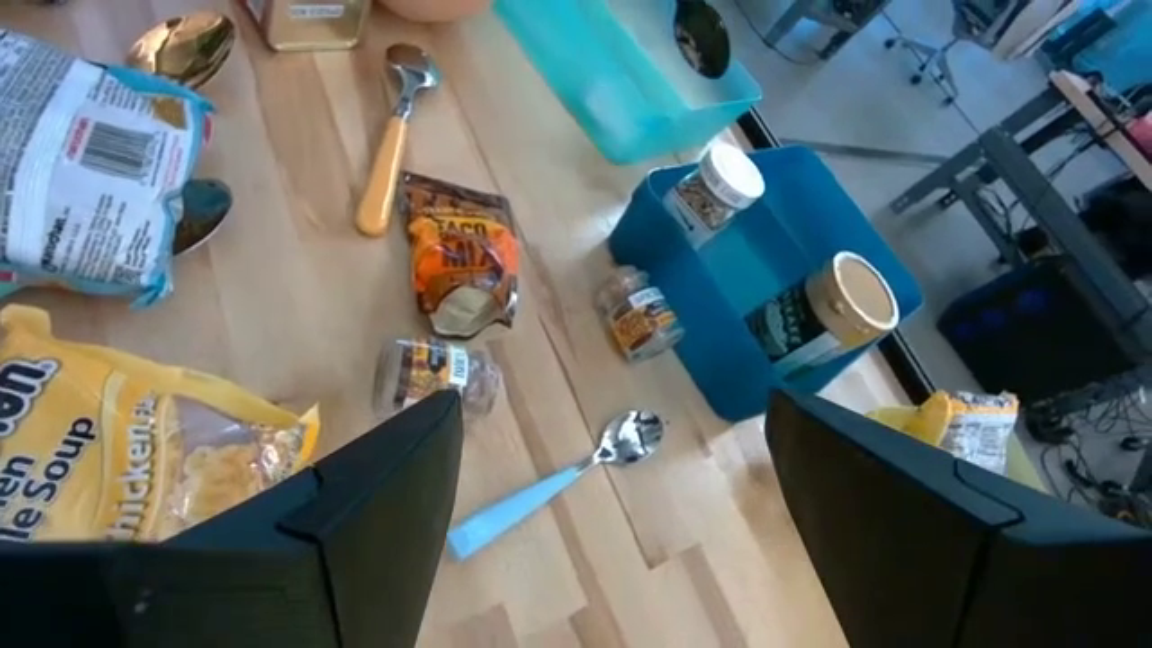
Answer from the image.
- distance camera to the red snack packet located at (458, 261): 34 centimeters
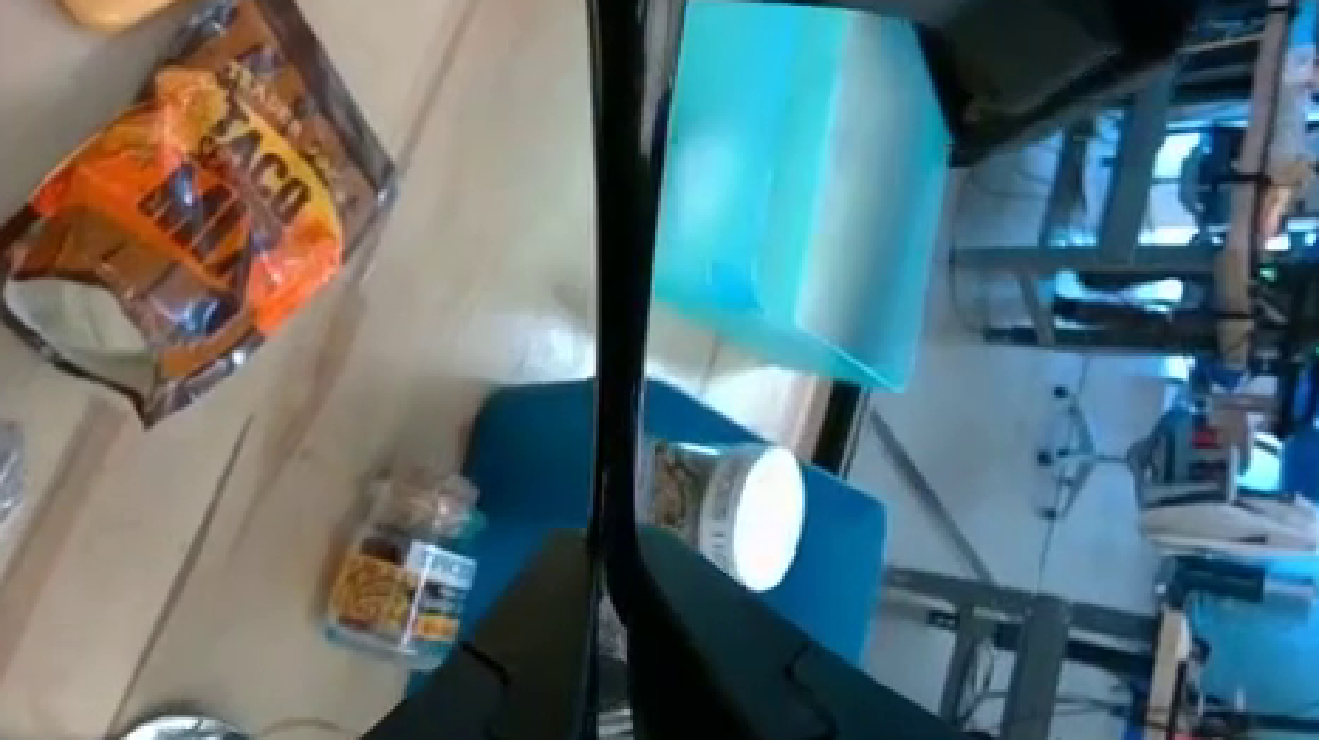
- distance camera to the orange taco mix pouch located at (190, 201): 23 centimeters
